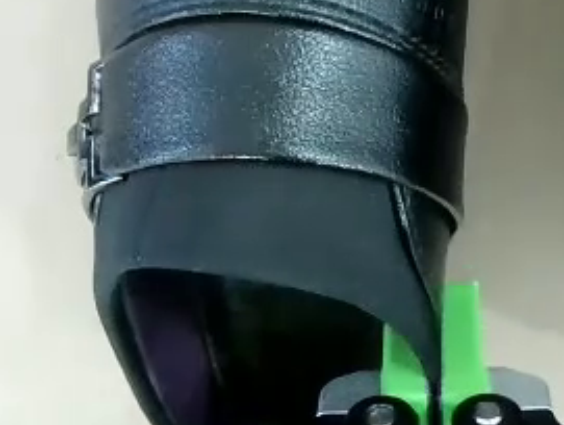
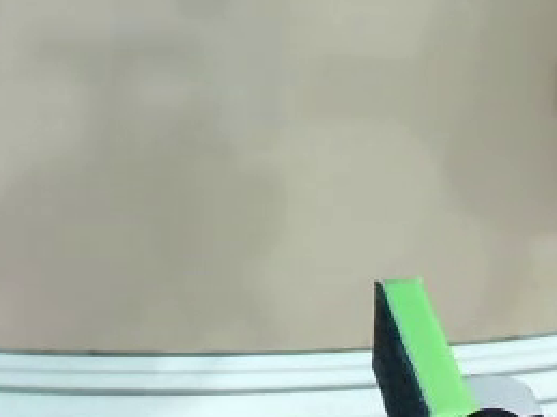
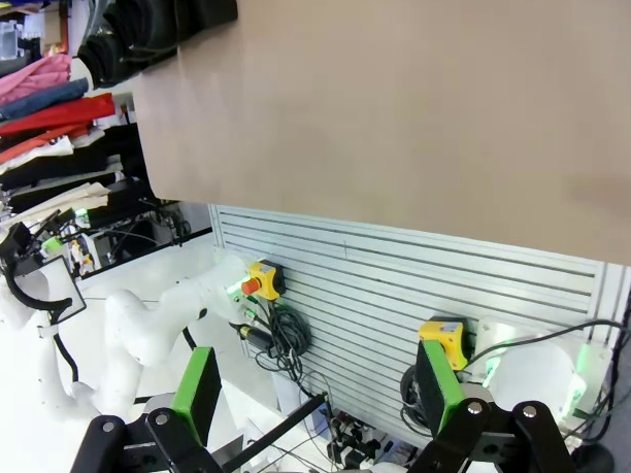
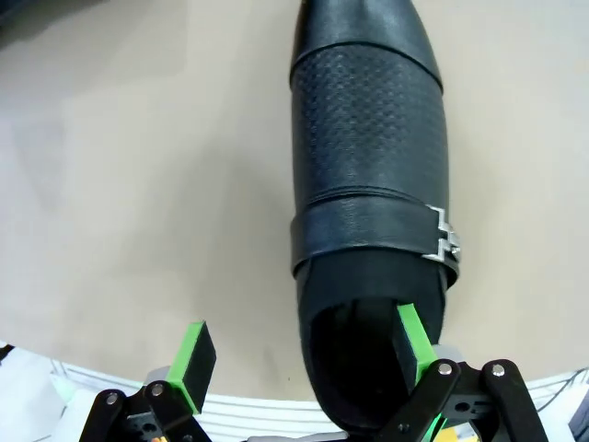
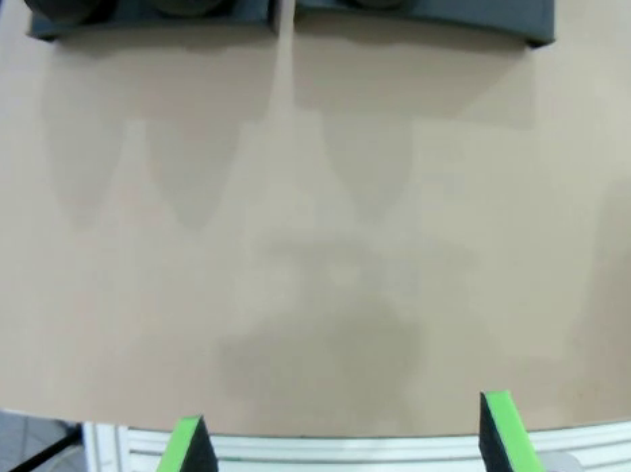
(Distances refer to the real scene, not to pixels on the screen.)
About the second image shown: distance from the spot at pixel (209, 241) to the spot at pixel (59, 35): 133 millimeters
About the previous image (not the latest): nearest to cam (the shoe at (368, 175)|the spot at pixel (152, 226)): the shoe at (368, 175)
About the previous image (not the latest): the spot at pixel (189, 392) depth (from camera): 98 millimeters
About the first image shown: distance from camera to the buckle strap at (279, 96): 108 millimeters
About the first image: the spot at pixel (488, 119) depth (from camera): 196 millimeters
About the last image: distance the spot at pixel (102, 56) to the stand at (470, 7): 329 millimeters
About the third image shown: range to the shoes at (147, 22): 538 millimeters
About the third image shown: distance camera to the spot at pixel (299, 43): 494 millimeters
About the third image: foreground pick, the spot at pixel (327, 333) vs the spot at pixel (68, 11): the spot at pixel (327, 333)
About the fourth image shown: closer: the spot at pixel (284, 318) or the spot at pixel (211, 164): the spot at pixel (211, 164)
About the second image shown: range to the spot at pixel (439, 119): 428 millimeters
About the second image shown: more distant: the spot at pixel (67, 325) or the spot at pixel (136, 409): the spot at pixel (136, 409)
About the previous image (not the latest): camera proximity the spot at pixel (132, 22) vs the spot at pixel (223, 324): the spot at pixel (132, 22)
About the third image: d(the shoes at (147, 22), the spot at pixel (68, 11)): 6189 millimeters
